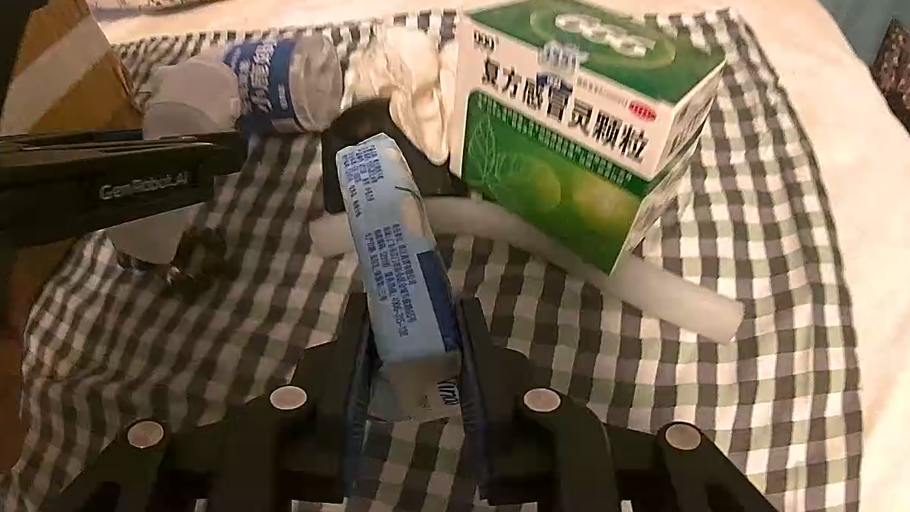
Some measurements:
**Question:** left or right: which way must the white tube at (x=645, y=286) shift to be centred horizontally in the frame?
**Answer:** left

**Question:** In relation to the white tube at (x=645, y=286), is the blue-and-white pack at (x=412, y=310) right or left in the image?
**Answer:** left

**Question:** in this photo, which way does the blue-and-white pack at (x=412, y=310) have to slide to end up at the box at (x=581, y=107): right or left?
**Answer:** right

**Question:** With respect to the camera, is the box at (x=581, y=107) moved farther or closer when it's brought to the blue-and-white pack at (x=412, y=310)?
**Answer:** closer

**Question:** Estimate the width of the blue-and-white pack at (x=412, y=310): is it below 30 mm? Answer yes or no.
**Answer:** yes

**Question:** Which way, closer to the camera or farther from it, must the white tube at (x=645, y=286) be carried to arrive at the blue-and-white pack at (x=412, y=310)?
**Answer:** closer

